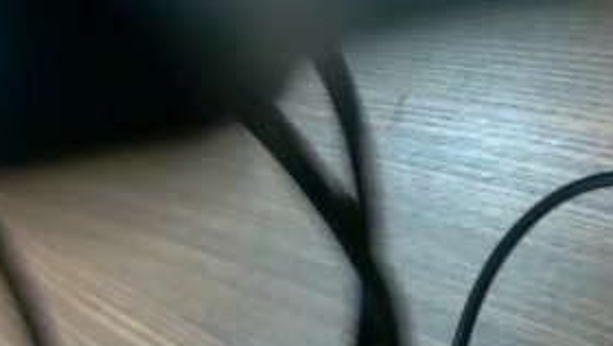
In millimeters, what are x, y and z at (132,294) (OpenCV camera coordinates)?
(-98, 71, 420)

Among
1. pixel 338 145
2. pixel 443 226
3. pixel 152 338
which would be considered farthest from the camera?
pixel 152 338

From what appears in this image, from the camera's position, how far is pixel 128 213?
433 millimetres

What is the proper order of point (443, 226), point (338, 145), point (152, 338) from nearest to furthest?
point (443, 226) → point (338, 145) → point (152, 338)

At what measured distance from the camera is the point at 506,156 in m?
0.260

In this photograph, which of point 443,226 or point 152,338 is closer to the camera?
point 443,226

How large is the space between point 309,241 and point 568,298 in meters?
0.128

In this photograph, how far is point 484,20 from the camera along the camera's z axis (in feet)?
0.901

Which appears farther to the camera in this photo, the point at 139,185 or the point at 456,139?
the point at 139,185

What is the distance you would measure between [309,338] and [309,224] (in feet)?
0.170

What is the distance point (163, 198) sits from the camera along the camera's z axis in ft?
1.345

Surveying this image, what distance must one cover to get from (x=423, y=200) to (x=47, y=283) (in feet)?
1.004

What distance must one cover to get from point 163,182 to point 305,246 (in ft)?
0.388

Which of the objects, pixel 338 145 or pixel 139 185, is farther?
pixel 139 185

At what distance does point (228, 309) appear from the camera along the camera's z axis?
360mm

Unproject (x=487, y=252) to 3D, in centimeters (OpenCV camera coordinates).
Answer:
(6.8, 3.0, 26.0)

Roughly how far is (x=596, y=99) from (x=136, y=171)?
0.907 feet

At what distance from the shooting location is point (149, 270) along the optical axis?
411 millimetres

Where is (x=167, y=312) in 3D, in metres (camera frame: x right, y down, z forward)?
(-0.074, 0.076, 0.395)

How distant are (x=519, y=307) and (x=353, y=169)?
0.100m

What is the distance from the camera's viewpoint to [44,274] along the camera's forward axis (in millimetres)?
494

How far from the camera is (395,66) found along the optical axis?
30.3cm

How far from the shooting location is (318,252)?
32.1 centimetres
